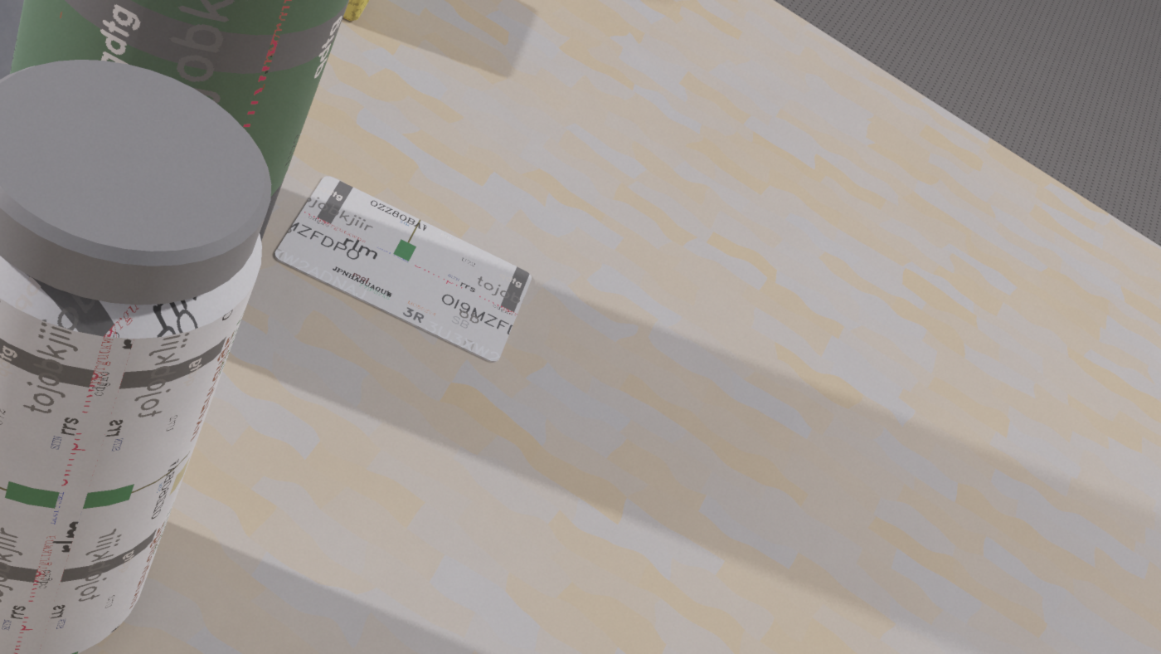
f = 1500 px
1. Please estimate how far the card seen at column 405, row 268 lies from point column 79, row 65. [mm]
Approx. 231 millimeters.
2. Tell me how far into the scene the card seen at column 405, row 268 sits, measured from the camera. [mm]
Approx. 539 millimeters.
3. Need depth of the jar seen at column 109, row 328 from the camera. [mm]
Approx. 295 millimeters.
